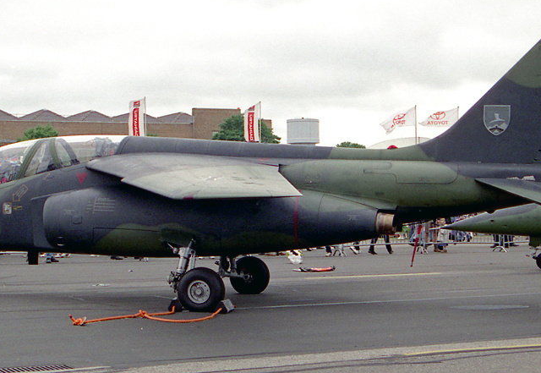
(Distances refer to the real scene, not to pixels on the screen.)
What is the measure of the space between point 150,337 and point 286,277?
8019 millimetres

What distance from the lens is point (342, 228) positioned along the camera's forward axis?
31.3 feet

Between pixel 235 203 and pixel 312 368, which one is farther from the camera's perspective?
pixel 235 203

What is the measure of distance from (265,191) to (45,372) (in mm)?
3795

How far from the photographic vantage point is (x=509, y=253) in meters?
24.9

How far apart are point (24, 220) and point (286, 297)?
15.0 feet

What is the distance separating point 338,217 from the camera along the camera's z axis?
9.58m

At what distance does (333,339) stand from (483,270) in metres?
10.9

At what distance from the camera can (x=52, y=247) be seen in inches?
400

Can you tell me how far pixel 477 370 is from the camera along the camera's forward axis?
5.79 metres

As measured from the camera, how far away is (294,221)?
9.58 meters

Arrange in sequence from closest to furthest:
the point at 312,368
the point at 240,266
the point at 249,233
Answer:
the point at 312,368 < the point at 249,233 < the point at 240,266

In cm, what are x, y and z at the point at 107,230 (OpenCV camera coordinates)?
(-250, 68, 973)

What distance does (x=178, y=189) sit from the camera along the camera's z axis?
8.36 meters

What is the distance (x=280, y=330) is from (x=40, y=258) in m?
15.3

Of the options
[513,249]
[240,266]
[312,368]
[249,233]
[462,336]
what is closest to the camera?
[312,368]

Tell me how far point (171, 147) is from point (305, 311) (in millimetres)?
3550

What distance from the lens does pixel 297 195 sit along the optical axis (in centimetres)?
844

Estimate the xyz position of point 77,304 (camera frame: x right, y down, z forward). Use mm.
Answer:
(-2988, 1820, 9749)

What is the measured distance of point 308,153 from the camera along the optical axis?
1067cm

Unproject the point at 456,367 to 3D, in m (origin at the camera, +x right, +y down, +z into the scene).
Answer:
(1.66, 1.63, 5.91)

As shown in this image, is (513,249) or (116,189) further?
(513,249)

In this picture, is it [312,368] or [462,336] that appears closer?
[312,368]
